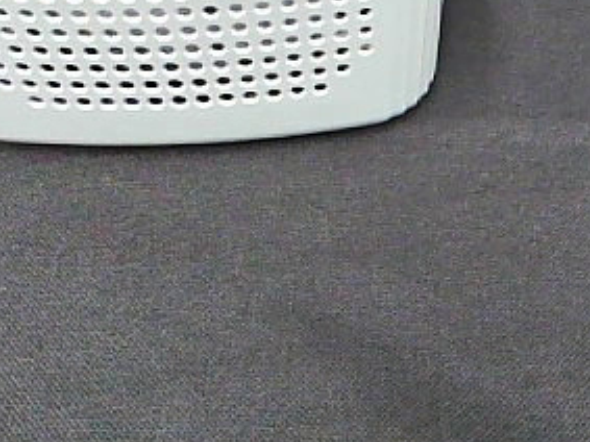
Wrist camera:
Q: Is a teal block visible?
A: no
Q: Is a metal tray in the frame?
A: no
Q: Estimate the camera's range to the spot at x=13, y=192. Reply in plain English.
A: Depth: 46.4 cm.
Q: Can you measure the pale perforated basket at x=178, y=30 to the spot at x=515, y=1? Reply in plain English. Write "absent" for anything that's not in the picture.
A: 19.2 cm or so.
